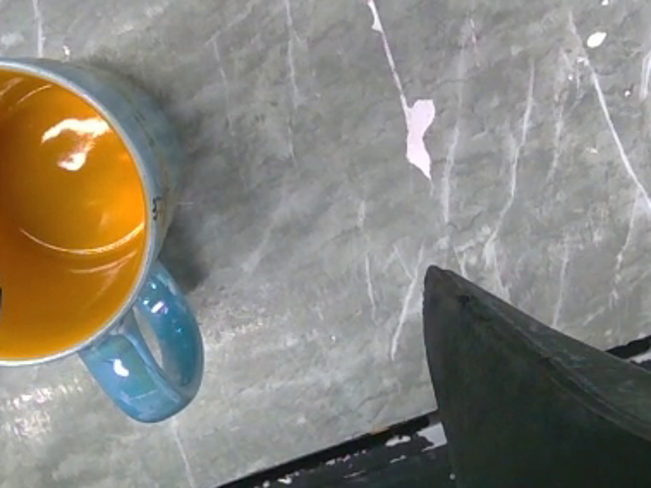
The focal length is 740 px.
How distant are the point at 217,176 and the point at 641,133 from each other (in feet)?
0.598

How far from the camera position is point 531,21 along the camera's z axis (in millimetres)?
314

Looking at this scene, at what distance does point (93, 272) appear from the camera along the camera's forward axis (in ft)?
0.971

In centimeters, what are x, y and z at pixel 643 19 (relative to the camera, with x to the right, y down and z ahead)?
(13.2, -9.4, 32.1)

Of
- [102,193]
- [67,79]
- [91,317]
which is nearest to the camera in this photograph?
[67,79]

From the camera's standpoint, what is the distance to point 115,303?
0.689 ft

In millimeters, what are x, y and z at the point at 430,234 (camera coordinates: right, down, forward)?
(44, -5, 330)

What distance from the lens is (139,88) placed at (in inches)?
10.85

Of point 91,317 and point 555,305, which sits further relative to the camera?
point 555,305

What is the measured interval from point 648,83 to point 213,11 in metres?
0.186

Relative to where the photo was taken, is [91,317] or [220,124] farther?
[220,124]

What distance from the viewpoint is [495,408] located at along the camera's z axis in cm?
11.2

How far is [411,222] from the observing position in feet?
1.074

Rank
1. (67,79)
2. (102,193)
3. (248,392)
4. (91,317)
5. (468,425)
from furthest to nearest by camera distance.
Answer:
(248,392), (102,193), (91,317), (67,79), (468,425)

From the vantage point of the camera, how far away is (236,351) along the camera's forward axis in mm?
330

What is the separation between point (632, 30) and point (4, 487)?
13.42 inches

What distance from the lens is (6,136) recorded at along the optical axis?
28.5cm

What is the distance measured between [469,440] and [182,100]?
0.709 feet

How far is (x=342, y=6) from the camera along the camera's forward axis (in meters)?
0.303

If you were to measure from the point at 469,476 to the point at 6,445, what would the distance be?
0.877 ft

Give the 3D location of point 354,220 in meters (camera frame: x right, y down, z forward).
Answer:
(0.011, -0.010, 0.324)

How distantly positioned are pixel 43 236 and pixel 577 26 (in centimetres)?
23.9

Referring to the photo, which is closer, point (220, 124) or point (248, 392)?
point (220, 124)
